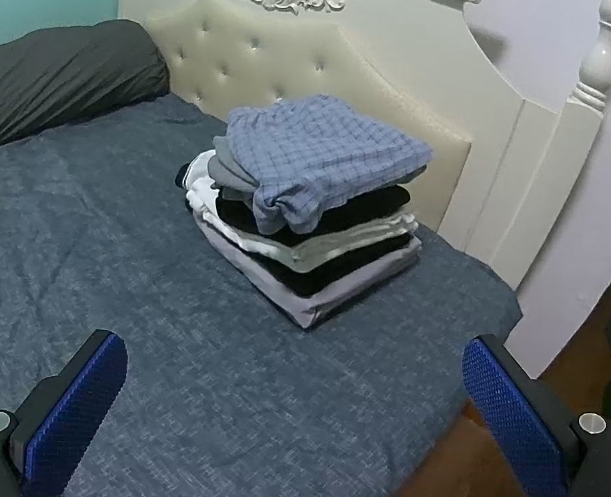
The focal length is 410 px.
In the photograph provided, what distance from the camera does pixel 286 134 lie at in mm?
510

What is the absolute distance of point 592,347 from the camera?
4.109 ft

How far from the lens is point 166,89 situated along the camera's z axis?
106.0 cm

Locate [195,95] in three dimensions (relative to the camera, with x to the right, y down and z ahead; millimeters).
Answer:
(-297, -409, 1021)

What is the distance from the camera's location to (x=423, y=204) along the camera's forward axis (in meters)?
0.744

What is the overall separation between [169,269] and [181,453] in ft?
1.012

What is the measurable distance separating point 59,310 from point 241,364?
0.915 feet

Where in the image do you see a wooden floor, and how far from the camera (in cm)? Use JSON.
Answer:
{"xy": [459, 477], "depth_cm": 86.2}

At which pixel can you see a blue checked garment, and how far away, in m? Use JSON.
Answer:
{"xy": [319, 151], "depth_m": 0.459}

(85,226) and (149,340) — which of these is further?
(85,226)

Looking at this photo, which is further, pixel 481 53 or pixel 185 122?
pixel 185 122

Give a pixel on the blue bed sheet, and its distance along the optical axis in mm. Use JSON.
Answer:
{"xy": [25, 324], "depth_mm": 476}

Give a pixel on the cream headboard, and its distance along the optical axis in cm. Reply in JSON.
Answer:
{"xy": [326, 44], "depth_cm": 72.2}

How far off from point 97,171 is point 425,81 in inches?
27.16

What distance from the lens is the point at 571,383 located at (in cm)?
111.9

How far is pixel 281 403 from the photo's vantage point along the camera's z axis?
0.467 metres

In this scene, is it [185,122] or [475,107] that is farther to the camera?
[185,122]

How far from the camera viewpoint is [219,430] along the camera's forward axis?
0.429m

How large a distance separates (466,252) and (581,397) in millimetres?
863

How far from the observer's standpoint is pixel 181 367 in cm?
49.1

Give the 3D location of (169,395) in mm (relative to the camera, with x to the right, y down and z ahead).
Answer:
(-162, 181, 457)
